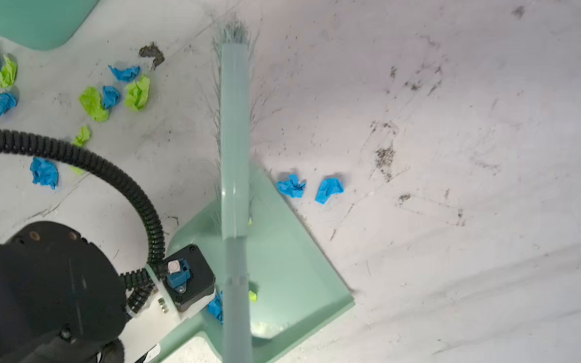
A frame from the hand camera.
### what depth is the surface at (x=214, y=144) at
0.33 m.

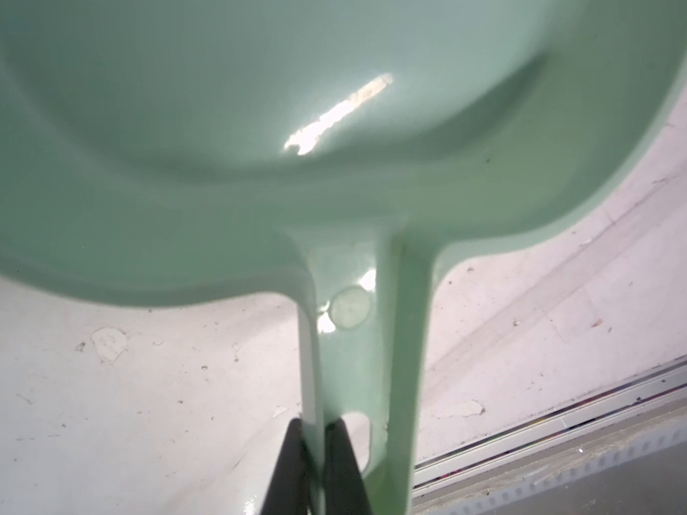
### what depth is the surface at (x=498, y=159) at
0.09 m.

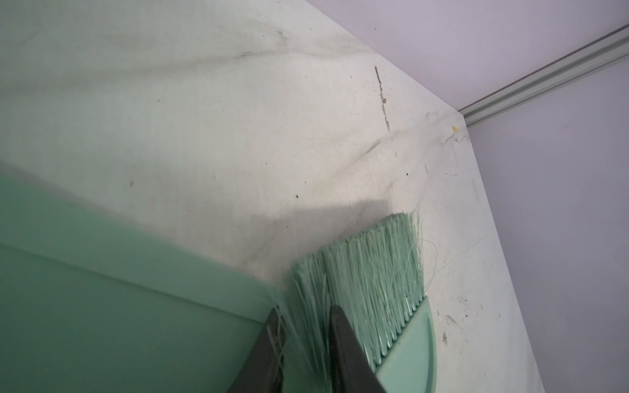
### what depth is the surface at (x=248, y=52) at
0.13 m.

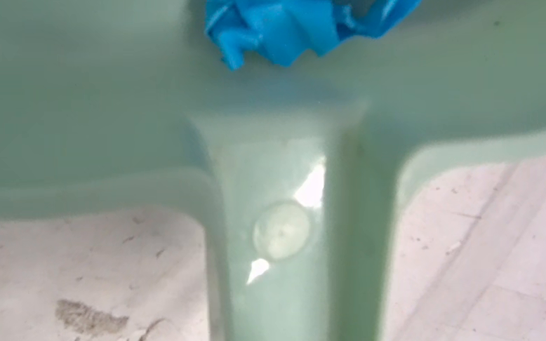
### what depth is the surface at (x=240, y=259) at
0.08 m.

